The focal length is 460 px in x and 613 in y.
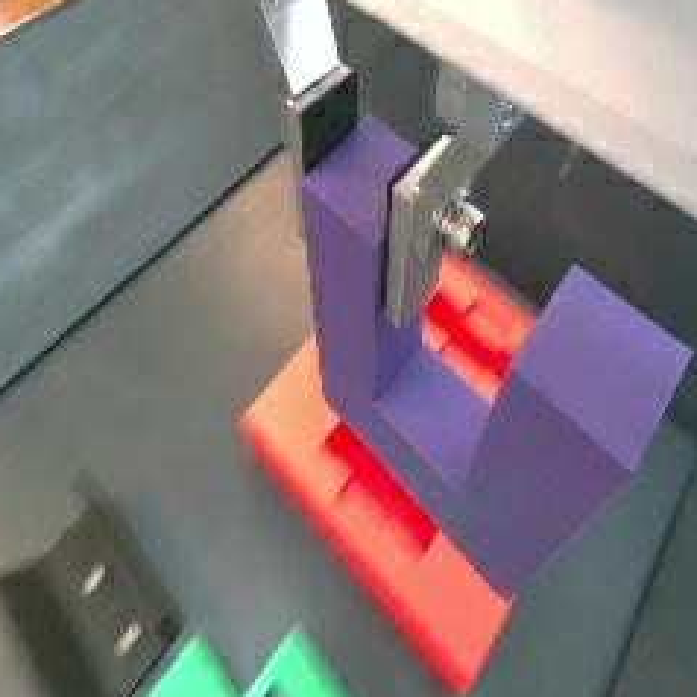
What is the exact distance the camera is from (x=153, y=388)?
0.455 meters

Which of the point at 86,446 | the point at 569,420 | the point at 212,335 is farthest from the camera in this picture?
the point at 212,335

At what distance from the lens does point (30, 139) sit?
1.498 ft

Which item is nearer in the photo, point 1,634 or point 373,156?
point 373,156

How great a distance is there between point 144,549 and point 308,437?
163mm

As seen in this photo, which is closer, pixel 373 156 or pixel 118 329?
pixel 373 156

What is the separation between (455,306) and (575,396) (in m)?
0.349

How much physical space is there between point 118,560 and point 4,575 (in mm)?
95

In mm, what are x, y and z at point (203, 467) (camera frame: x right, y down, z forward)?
(-135, 83, 423)

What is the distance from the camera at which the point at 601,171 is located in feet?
1.364

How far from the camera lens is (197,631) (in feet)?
1.201

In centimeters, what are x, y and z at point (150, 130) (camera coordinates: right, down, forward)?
(-22.7, -18.8, 51.8)

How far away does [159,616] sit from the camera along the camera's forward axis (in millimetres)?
341

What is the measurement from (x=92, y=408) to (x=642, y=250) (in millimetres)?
532

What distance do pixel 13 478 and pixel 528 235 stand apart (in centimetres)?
53.5

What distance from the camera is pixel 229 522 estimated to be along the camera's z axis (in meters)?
0.403

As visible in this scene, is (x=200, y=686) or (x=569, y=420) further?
(x=200, y=686)

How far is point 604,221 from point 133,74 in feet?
1.669

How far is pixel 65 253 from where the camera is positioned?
47.5cm

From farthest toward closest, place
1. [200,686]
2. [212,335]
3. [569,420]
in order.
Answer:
[212,335] → [200,686] → [569,420]

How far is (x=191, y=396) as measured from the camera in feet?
1.484

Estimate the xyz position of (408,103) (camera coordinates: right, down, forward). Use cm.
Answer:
(6.8, -20.9, 52.2)

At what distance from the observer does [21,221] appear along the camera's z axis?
0.454m
